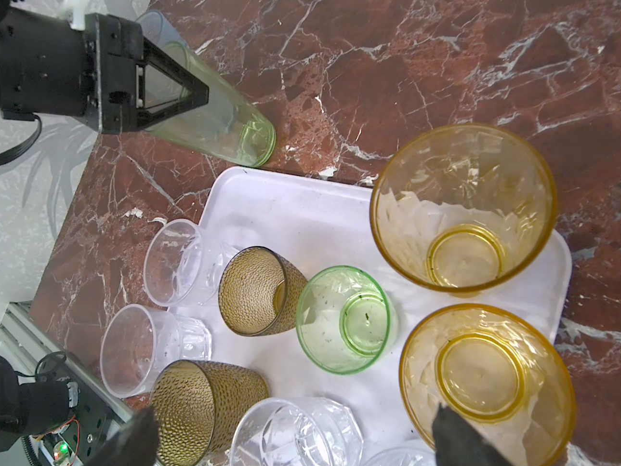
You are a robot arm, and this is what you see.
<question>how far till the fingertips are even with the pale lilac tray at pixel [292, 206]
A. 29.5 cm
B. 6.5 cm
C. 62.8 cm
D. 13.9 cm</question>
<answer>A</answer>
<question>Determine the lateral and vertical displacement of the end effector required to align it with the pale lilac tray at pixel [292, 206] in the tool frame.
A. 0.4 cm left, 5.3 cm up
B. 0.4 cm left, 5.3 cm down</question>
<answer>B</answer>
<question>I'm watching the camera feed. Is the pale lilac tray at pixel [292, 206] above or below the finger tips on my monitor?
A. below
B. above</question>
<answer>B</answer>
